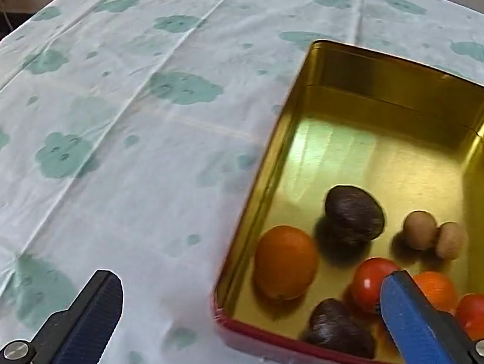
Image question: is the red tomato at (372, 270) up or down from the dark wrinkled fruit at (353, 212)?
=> down
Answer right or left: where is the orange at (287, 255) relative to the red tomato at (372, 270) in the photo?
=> left
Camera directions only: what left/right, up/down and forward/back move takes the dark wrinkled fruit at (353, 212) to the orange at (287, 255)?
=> 1.5 inches to the left; 0.8 inches down; 0.7 inches back
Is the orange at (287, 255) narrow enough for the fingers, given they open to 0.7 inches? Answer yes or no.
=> no
